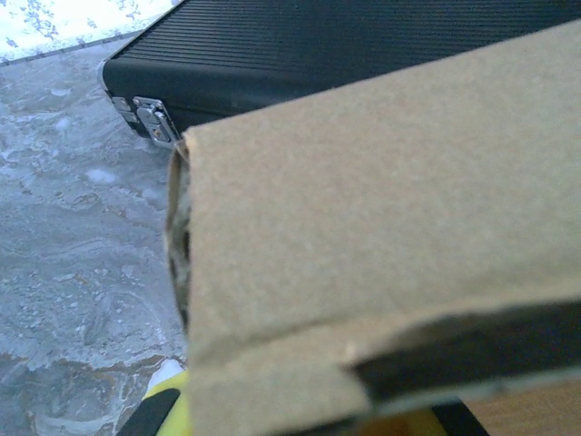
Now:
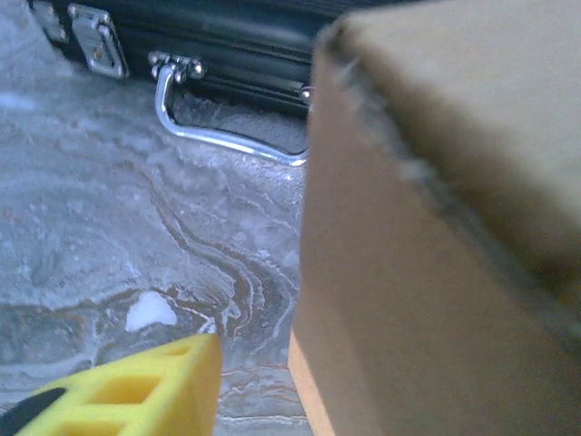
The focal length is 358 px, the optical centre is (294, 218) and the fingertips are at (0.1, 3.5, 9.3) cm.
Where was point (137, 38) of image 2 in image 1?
[186, 117]
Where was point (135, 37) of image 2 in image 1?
[184, 116]
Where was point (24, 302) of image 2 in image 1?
[75, 358]
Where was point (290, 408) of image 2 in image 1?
out of view
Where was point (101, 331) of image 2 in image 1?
[126, 396]
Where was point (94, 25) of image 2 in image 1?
[152, 112]
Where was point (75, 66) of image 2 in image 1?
[148, 141]
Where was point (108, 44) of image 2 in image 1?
[164, 125]
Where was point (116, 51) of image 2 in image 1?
[171, 129]
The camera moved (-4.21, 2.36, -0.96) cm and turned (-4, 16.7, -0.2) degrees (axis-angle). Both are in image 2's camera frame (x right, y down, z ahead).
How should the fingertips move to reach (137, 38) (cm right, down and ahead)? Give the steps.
In image 1: (186, 117)
Lens distortion: small
Without the rotation = (186, 117) rotated by (4, -16.7, 0.2) degrees = (53, 71)
Parallax in x = 53 - 137 = -84 px
Pixels from centre = 53 - 294 = -241 px
Depth = (focal length × move right - pixels from centre × move ahead) / parallax = (358 × (-4.21) - (-241) × (-0.96)) / (-84) = (-1507.18 - 231.36) / (-84) = -1738.54 / (-84) = 20.7 cm
Right of the camera ≈ -9.2 cm
Down from the camera ≈ -10.6 cm
From the fingertips = (right, down, depth) - fingertips = (-9.2, -10.6, 20.7) - (0.1, 3.5, 9.3) = (-9.3, -14.1, 11.4) cm
Between the fingers? no
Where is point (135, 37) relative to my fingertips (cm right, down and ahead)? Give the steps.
In image 1: (184, 116)
Lens distortion: small
Without the rotation = (184, 116) rotated by (4, -16.7, 0.2) degrees = (50, 70)
Parallax in x = 50 - 135 = -85 px
Pixels from centre = 50 - 294 = -244 px
Depth = (focal length × move right - pixels from centre × move ahead) / parallax = (358 × (-4.21) - (-244) × (-0.96)) / (-85) = (-1507.18 - 234.24) / (-85) = -1741.42 / (-85) = 20.5 cm
Right of the camera ≈ -9.3 cm
Down from the camera ≈ -10.5 cm
From the fingertips = (right, down, depth) - fingertips = (-9.3, -10.5, 20.5) - (0.1, 3.5, 9.3) = (-9.4, -14.0, 11.2) cm
Between the fingers? no
